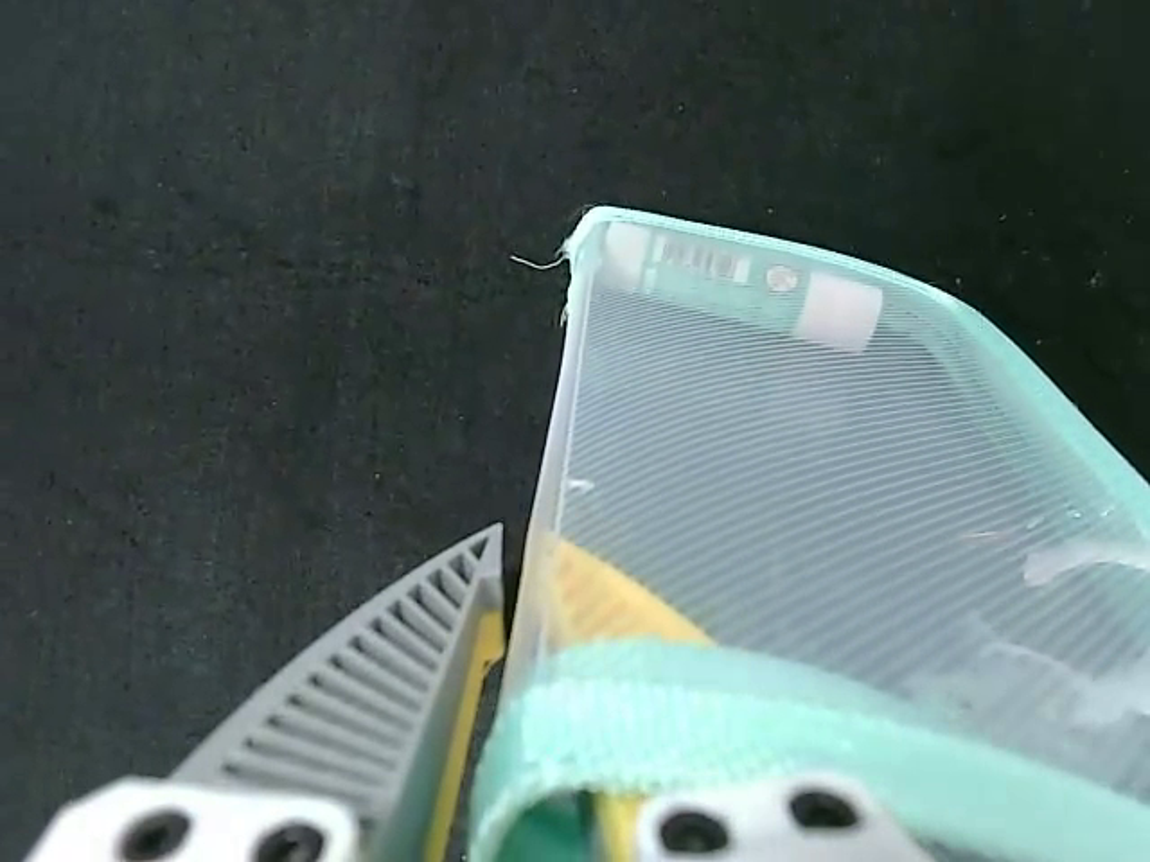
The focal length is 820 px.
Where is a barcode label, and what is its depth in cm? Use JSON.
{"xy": [708, 261], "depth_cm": 22.6}
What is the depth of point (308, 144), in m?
0.23
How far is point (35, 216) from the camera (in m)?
0.24
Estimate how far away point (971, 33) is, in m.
0.23
